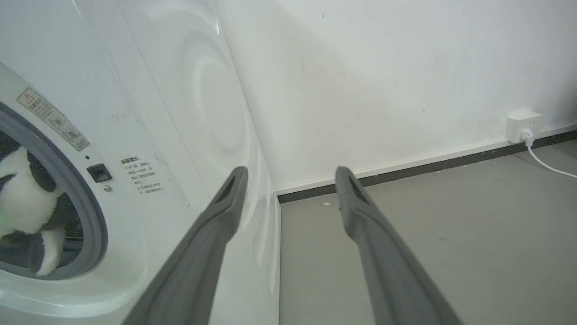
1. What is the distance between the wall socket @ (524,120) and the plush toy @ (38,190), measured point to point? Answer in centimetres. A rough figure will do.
about 121cm
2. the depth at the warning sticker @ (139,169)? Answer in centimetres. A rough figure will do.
about 24cm
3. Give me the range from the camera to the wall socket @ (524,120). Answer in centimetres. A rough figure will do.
about 71cm
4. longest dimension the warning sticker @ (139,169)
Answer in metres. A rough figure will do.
about 0.05m
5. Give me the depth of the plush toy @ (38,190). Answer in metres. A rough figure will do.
about 0.27m
